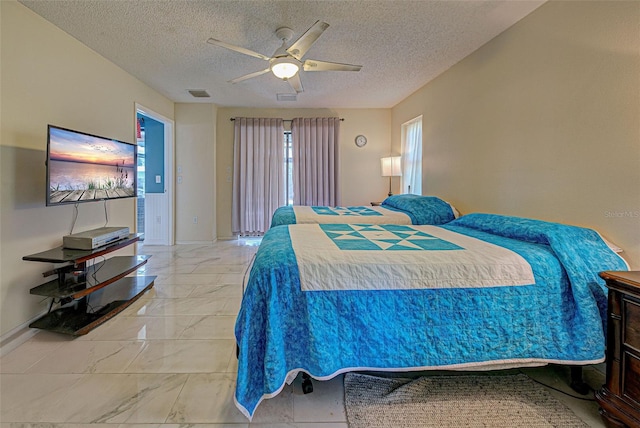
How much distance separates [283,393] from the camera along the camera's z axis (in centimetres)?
145

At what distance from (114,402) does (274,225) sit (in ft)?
5.95

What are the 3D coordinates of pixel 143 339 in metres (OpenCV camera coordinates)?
(-1.22, 0.87, 1.95)

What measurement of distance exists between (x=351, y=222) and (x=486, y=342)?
1.66 meters

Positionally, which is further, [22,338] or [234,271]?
[234,271]

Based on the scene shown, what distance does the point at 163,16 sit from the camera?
2.21 metres

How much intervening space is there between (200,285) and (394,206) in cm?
244

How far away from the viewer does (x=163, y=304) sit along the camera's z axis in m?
2.51

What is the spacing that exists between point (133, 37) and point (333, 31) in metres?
1.79

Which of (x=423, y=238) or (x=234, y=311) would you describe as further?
(x=234, y=311)

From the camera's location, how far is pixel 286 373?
1.25 meters

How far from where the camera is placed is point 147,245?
4.73 meters

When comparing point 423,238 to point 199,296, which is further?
point 199,296

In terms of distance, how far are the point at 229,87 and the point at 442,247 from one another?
11.6 feet

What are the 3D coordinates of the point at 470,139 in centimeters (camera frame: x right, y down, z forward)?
(152, -75, 286)

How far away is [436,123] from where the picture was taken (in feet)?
11.5

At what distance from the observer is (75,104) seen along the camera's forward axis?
2.56 metres

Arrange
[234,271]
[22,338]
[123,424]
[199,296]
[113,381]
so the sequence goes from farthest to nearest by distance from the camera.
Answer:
[234,271] > [199,296] > [22,338] > [113,381] > [123,424]

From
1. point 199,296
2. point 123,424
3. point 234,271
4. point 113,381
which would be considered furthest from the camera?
point 234,271

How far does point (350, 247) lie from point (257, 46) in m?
2.23

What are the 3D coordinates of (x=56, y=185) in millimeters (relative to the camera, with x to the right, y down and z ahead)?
(-1928, -208, 2072)

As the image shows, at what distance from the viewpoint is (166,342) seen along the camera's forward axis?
192cm

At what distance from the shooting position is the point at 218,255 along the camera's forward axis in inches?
162
